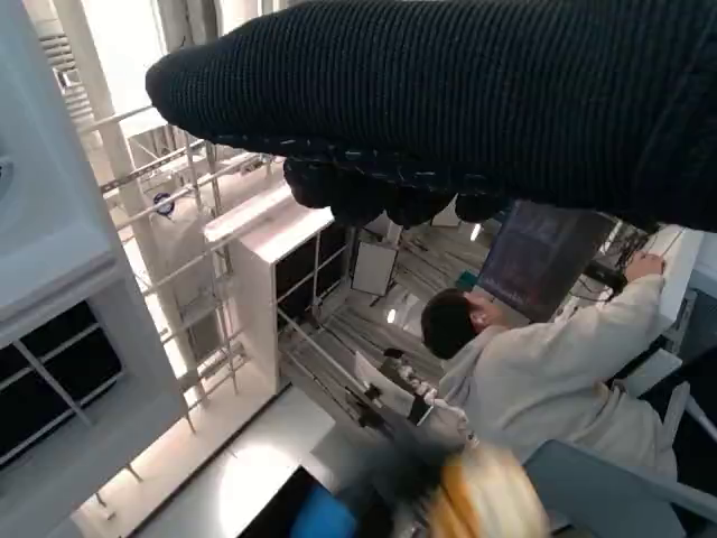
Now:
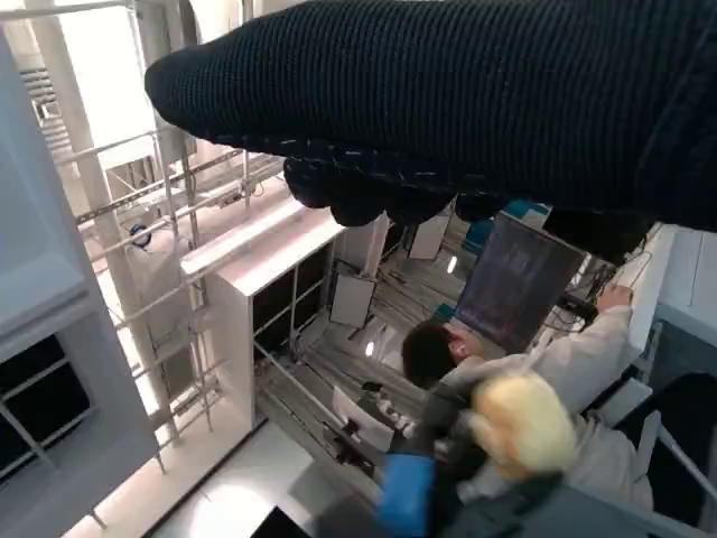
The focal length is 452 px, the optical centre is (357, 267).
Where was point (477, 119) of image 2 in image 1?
on the gripper
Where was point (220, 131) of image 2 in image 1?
on the gripper
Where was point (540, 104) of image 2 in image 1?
on the gripper
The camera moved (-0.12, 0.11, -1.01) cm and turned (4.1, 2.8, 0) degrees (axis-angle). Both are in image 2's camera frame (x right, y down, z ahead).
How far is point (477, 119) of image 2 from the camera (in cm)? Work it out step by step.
Match in image 1: it moves with the camera, so can't triangulate
Estimated depth ≈ 6.4 cm
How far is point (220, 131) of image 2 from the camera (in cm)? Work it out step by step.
Match in image 1: it moves with the camera, so can't triangulate
Estimated depth ≈ 8.4 cm
